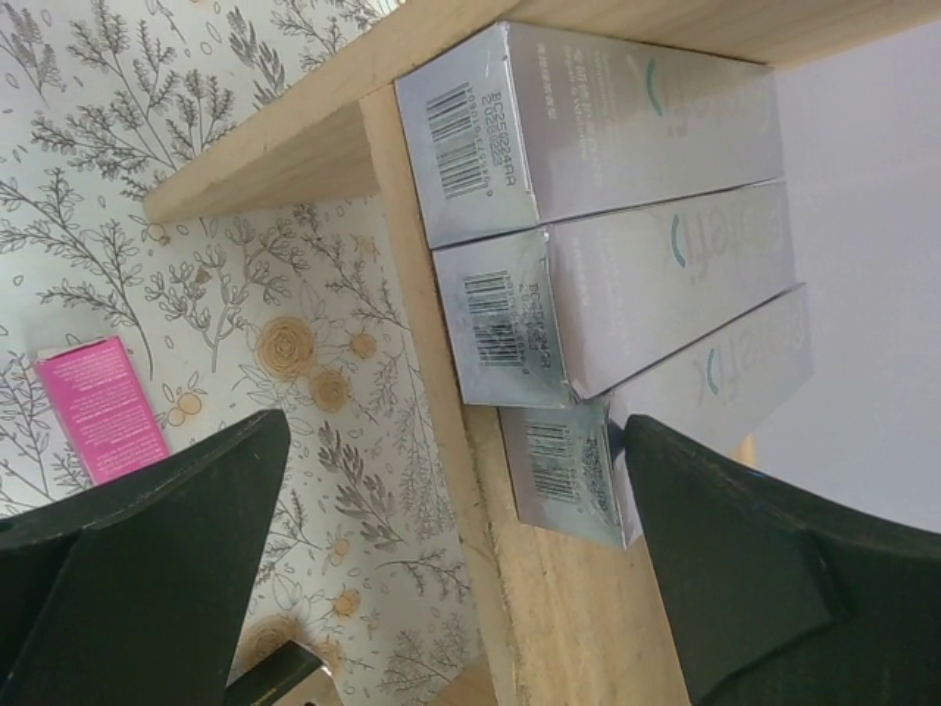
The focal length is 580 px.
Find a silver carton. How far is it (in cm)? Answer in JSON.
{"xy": [537, 125], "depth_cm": 12.6}
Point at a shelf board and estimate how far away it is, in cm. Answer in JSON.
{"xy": [299, 150], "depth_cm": 20.4}
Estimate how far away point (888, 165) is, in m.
0.360
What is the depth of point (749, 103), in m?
0.208
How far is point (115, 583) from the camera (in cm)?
7.8
